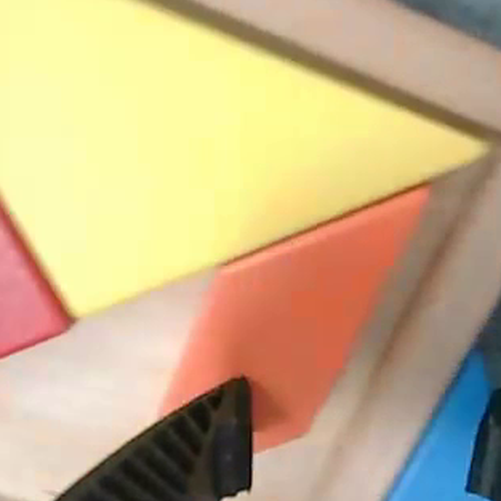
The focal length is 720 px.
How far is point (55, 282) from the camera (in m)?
0.120
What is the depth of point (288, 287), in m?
0.119
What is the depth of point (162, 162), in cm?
11.1
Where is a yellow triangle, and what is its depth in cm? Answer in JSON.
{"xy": [151, 148], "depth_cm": 11.1}
